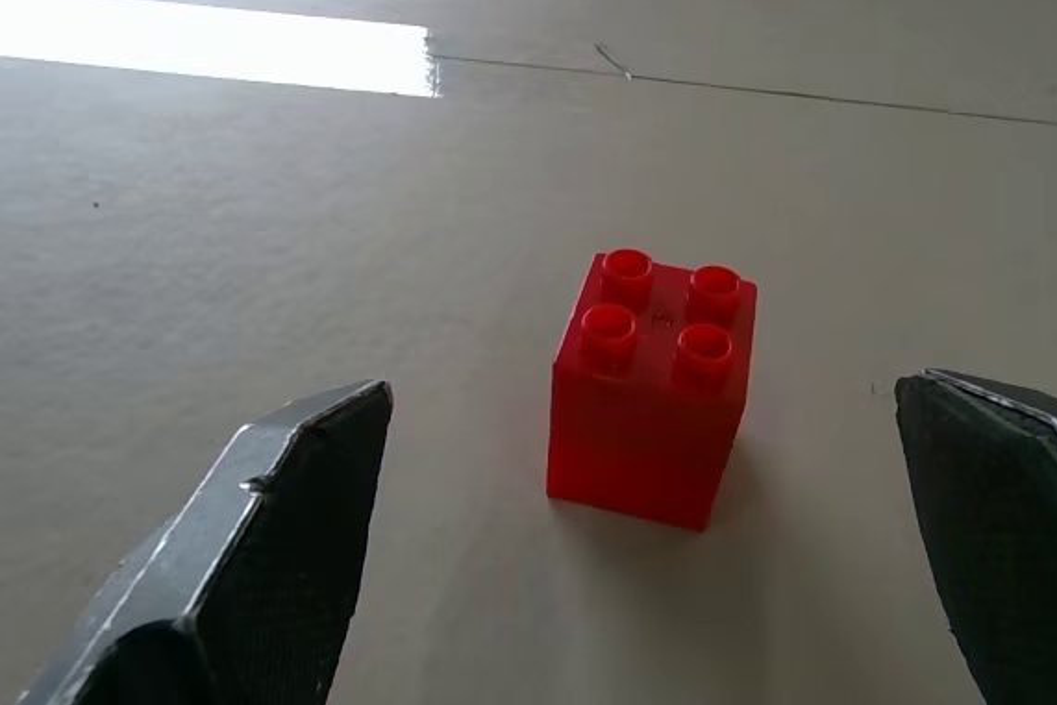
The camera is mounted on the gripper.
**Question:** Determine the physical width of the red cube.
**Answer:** 0.030 meters

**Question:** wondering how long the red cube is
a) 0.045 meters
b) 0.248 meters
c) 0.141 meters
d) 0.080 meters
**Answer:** a

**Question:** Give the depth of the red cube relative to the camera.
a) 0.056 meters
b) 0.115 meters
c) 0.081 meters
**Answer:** b

